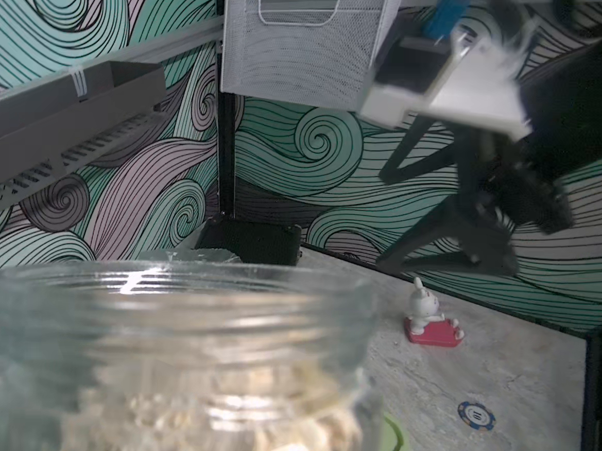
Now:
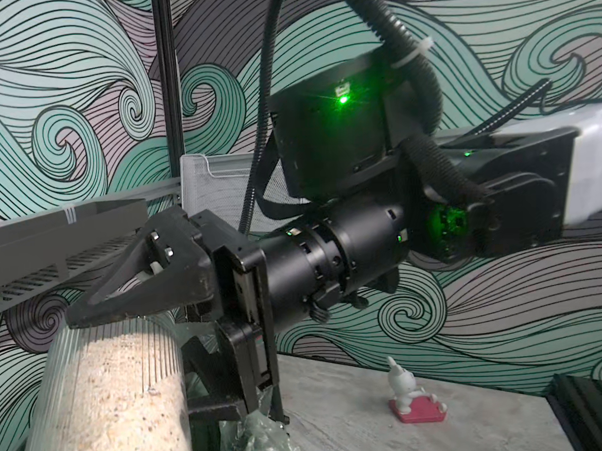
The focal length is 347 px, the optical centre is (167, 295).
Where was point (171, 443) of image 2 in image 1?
moved
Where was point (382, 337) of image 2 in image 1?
[429, 246]
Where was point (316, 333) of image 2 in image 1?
[356, 229]
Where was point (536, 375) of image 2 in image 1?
[592, 312]
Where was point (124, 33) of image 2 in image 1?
out of view
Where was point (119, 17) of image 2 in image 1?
out of view
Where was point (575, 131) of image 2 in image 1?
out of view
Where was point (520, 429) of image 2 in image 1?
[536, 369]
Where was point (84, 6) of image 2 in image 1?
out of view
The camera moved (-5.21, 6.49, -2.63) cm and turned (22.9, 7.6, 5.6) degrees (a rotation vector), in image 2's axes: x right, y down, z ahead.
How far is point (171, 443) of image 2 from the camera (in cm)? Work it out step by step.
In image 1: it moved, so can't triangulate
Estimated depth ~ 14.6 cm
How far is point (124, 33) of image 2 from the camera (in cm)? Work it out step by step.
In image 1: out of view, so can't triangulate
Estimated depth ~ 68.5 cm
